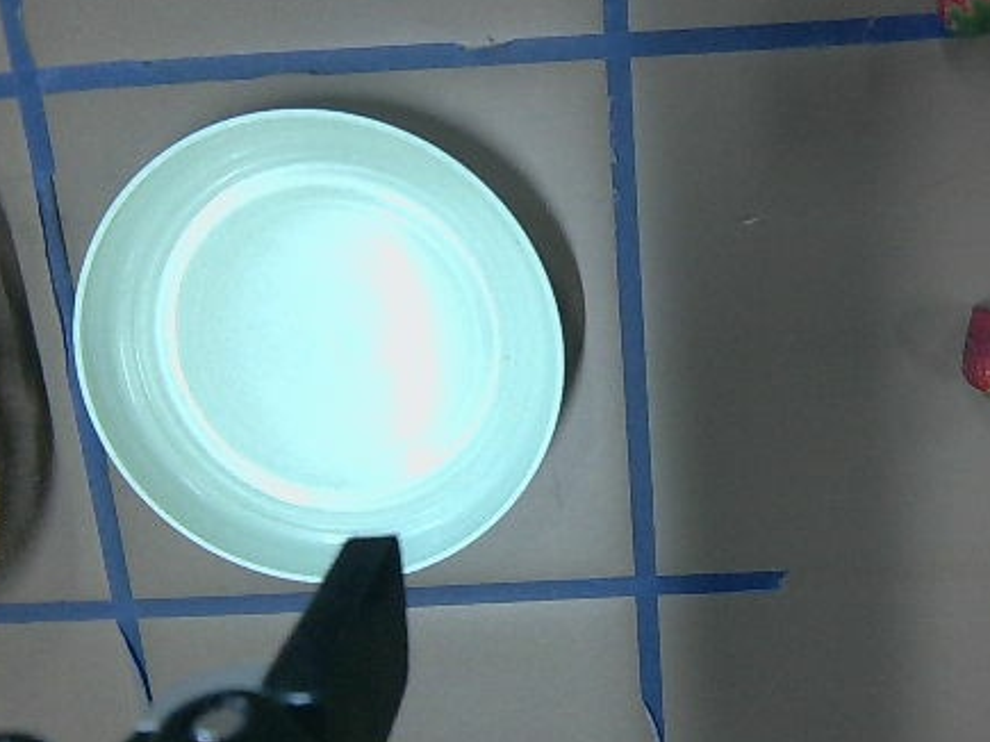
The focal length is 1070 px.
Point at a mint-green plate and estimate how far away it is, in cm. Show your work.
Position in the image: (319, 351)
Edges: (79, 366), (559, 319)
Size in pixels = sqrt((559 - 79)^2 + (366 - 319)^2) = 482 px
True size: about 19.6 cm
Distance = focal length * true size / size in pixels = 1070 * 19.6 / 482 = 43.5 cm
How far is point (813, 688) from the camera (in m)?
0.492
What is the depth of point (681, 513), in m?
0.471
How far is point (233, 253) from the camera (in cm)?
43.7
